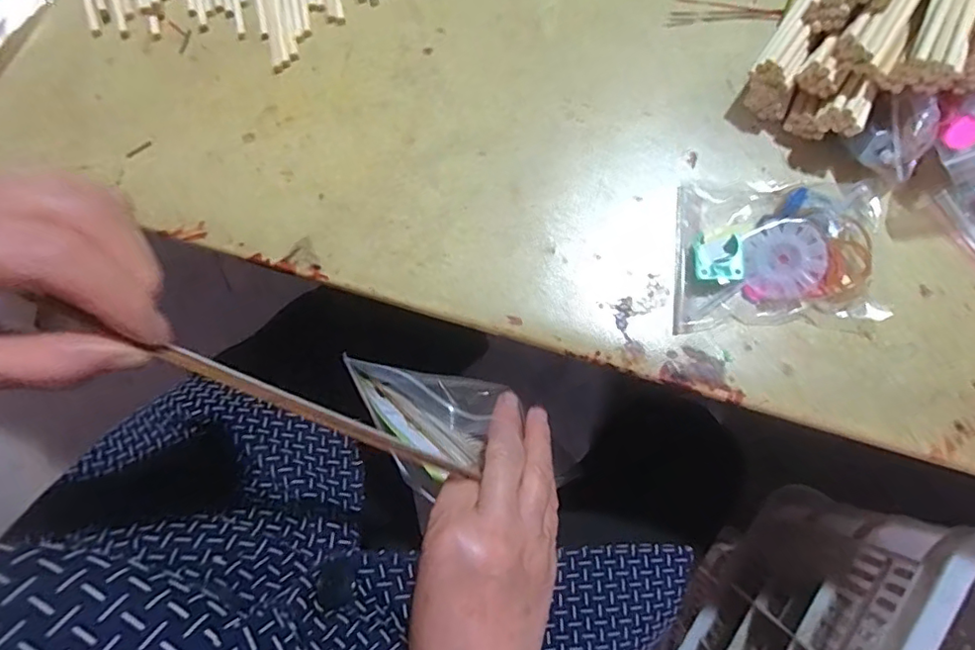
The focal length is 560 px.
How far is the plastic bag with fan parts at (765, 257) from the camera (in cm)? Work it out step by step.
Opposite edges: (675, 257), (873, 257)
True size: about 10.1 cm
Size in the image = 873 - 675 = 198 px
Distance from the camera = focal length * true size / size in the image = 560 * 10.1 / 198 = 28.6 cm
